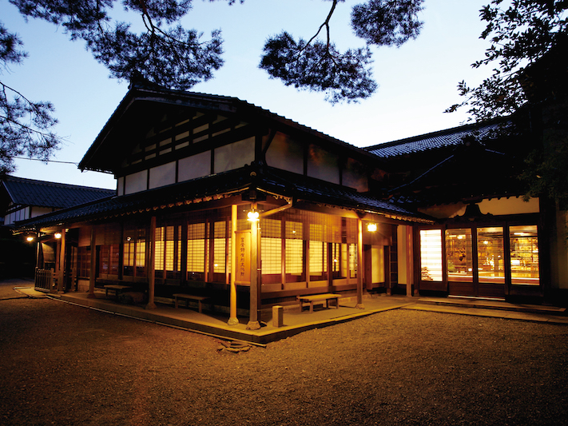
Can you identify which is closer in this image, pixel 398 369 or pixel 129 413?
pixel 129 413

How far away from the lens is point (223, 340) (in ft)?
23.8

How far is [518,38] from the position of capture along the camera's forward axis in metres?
5.47

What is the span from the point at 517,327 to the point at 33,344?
10796 millimetres

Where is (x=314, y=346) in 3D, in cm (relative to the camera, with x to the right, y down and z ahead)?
(60, 262, 669)

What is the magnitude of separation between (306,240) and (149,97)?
700cm

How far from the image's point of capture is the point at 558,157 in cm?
747

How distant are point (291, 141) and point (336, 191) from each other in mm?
2144

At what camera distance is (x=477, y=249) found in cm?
1187

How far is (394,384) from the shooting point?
469 cm

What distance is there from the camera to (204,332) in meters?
7.97

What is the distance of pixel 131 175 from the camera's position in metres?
14.4

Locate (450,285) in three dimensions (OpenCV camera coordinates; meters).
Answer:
(6.04, 2.63, 12.27)

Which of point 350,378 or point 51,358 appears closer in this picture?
point 350,378

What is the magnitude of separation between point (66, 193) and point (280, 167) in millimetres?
29950

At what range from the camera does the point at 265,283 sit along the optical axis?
957 cm

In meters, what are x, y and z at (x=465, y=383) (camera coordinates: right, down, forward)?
(2.52, 2.36, 4.70)

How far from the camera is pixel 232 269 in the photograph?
304 inches

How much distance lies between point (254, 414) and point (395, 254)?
10.8 meters

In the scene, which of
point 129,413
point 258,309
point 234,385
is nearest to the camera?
point 129,413

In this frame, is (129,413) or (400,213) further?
(400,213)

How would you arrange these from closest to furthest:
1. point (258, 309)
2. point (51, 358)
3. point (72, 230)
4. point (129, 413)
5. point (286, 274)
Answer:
point (129, 413), point (51, 358), point (258, 309), point (286, 274), point (72, 230)

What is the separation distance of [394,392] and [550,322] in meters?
6.63
